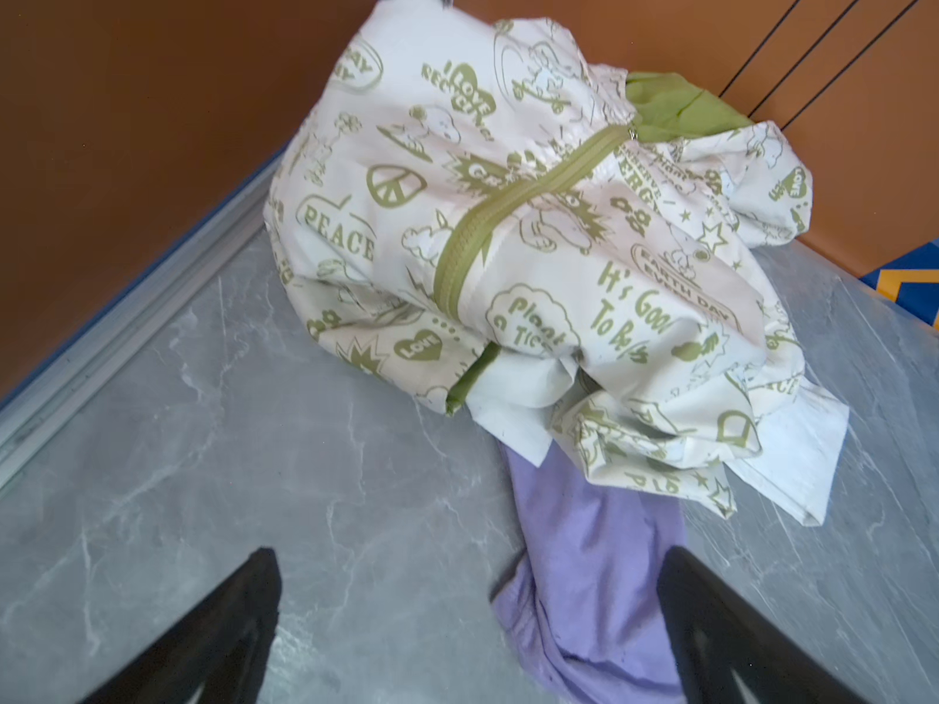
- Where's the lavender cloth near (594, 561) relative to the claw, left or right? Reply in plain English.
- Right!
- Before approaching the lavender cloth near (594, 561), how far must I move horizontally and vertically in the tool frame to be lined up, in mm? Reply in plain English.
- Go 76 millimetres right and 136 millimetres down.
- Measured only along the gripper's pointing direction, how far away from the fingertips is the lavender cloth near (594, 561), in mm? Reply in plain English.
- The lavender cloth near (594, 561): 102 millimetres.
